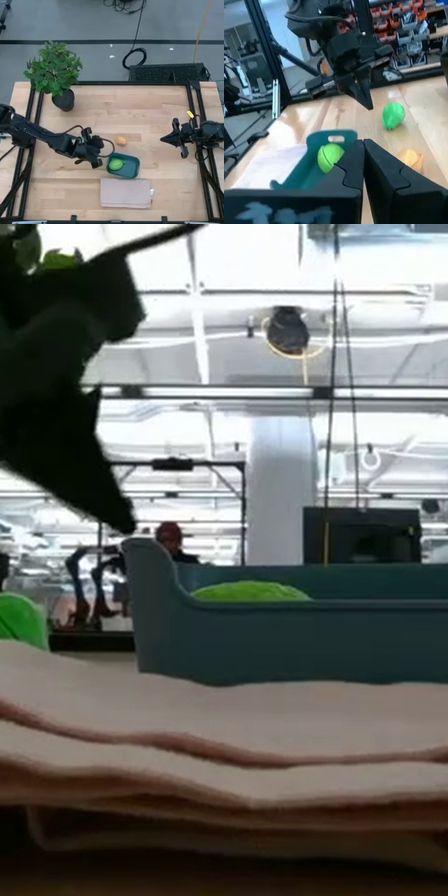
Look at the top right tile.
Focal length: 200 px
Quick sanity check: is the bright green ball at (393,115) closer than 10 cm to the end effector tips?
no

